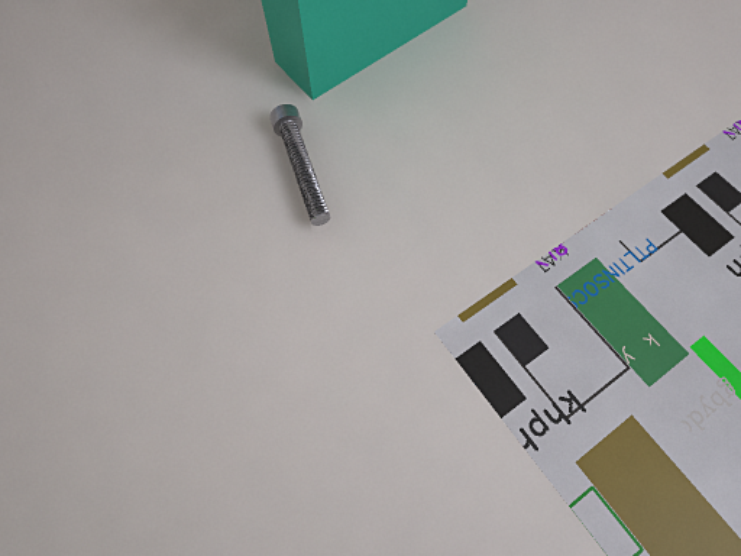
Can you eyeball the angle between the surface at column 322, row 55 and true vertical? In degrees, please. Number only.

0

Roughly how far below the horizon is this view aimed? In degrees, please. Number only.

67

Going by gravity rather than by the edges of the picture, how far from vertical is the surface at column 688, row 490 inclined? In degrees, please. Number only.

90

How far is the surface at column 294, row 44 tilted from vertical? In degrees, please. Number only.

0

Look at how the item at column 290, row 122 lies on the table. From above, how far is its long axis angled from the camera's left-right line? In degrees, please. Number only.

71

